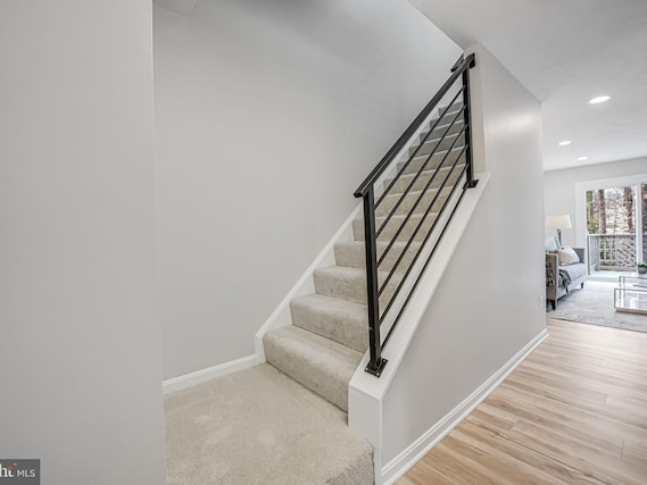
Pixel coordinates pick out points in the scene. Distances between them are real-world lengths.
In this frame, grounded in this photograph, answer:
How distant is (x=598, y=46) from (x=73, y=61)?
3060mm

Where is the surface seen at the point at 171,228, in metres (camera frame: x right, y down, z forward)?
(-0.88, -0.08, 1.74)

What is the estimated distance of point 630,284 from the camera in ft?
18.1

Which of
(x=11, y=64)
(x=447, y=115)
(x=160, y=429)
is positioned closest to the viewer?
(x=11, y=64)

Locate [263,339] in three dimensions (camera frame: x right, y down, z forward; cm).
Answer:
(-42, 67, 207)

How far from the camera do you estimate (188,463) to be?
1.17 meters

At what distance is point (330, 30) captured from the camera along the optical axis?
2.50 meters

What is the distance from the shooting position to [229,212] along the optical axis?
1.95 metres

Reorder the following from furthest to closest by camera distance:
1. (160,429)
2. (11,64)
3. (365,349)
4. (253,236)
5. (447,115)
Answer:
1. (447,115)
2. (253,236)
3. (365,349)
4. (160,429)
5. (11,64)

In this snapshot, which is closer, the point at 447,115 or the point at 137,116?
the point at 137,116

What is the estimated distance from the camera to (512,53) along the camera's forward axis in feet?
7.06

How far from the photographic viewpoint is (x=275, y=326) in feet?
7.07

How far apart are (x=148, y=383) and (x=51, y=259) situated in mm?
384

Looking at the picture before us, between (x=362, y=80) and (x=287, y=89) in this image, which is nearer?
(x=287, y=89)

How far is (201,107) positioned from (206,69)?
24 cm

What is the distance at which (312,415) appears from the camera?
1460 mm

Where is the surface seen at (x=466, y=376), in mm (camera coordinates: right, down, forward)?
(890, 834, 1864)

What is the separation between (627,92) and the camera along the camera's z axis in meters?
2.93

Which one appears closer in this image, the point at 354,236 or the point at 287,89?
the point at 287,89

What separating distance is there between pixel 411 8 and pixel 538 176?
2222mm

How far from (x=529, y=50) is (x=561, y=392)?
7.87 feet

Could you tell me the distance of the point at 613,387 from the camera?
82.5 inches

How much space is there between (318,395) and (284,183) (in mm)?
1416
